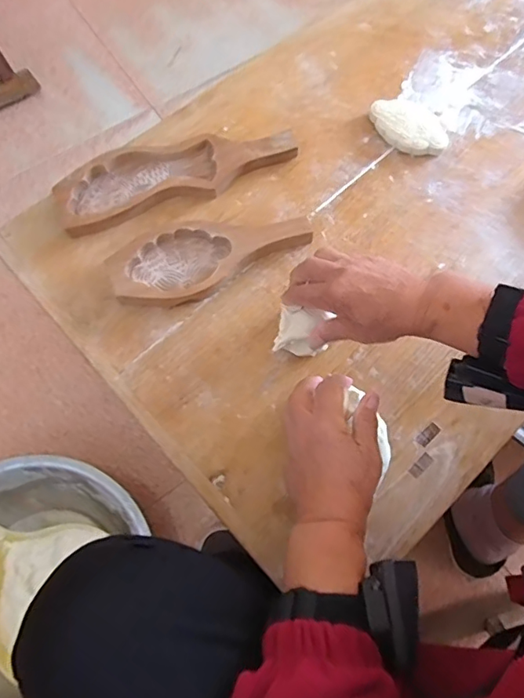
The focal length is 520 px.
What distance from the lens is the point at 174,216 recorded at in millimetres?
592

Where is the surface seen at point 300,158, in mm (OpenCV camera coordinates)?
(46, -228, 609)

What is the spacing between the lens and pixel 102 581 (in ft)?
1.243

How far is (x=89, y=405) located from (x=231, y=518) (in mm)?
408

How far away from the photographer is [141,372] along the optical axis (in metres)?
0.541

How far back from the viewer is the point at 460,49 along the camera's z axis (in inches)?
25.79

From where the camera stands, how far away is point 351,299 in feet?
1.428

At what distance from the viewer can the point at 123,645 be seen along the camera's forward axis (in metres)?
0.366

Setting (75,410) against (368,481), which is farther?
(75,410)

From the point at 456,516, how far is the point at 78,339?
1.702ft

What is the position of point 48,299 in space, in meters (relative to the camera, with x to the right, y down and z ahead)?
(-0.221, -0.053, 0.566)

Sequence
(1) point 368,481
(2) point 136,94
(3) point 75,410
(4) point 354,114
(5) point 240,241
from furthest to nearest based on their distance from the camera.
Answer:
(2) point 136,94, (3) point 75,410, (4) point 354,114, (5) point 240,241, (1) point 368,481

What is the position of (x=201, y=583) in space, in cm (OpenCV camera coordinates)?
(-4.1, 16.7, 39.1)

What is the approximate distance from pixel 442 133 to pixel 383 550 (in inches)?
18.55

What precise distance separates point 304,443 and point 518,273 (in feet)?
1.058

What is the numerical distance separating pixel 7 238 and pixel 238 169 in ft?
0.861

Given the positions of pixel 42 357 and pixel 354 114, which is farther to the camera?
pixel 42 357

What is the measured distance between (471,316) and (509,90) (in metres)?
0.423

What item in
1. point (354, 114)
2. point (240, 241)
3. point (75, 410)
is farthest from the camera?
point (75, 410)

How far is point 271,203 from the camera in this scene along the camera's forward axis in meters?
0.590

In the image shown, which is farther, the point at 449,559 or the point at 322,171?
the point at 449,559

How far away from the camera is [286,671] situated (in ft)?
1.056

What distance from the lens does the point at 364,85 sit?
2.093ft
